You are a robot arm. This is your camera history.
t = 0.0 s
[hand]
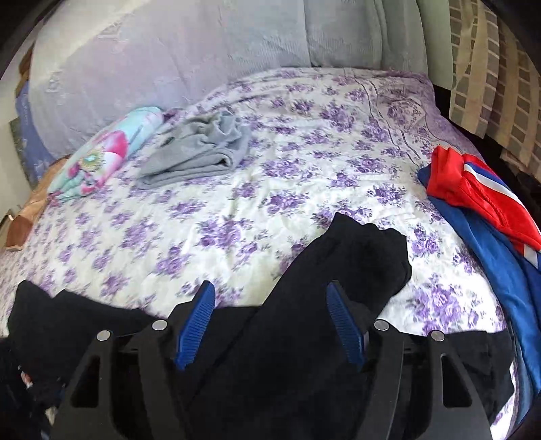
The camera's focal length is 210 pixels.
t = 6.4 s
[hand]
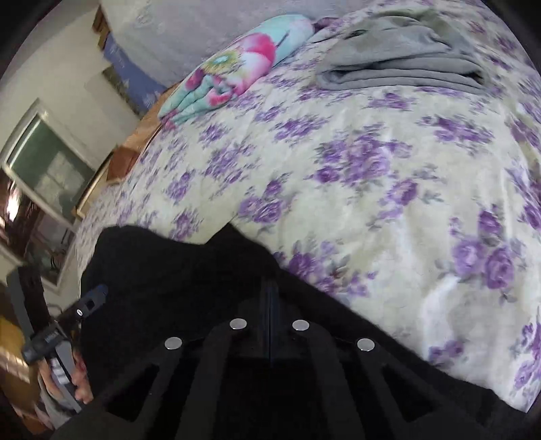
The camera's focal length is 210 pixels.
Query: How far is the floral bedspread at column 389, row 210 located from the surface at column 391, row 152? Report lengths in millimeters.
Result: Approx. 51 mm
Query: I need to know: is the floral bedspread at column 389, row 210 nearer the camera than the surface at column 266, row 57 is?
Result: Yes
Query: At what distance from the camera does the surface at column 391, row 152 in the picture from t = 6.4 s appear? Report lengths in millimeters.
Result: Approx. 124 mm
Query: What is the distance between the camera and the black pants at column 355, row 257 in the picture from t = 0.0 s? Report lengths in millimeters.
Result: Approx. 190 mm
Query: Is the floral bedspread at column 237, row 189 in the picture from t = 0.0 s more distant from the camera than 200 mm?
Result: Yes
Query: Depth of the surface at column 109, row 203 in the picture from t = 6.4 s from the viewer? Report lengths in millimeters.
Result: Approx. 559 mm
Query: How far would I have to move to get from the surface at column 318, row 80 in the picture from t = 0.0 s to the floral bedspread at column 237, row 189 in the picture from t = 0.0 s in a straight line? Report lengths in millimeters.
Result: Approx. 449 mm
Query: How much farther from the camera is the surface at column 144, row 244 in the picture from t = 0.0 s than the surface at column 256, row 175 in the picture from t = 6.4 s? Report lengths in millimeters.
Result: 67 mm
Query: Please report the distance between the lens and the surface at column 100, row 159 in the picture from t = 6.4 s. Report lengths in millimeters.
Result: Approx. 1156 mm
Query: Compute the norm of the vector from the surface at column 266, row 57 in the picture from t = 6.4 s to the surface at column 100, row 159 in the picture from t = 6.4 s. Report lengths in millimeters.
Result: Approx. 1583 mm
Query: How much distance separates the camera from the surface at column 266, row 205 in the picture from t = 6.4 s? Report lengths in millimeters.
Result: Approx. 165 mm
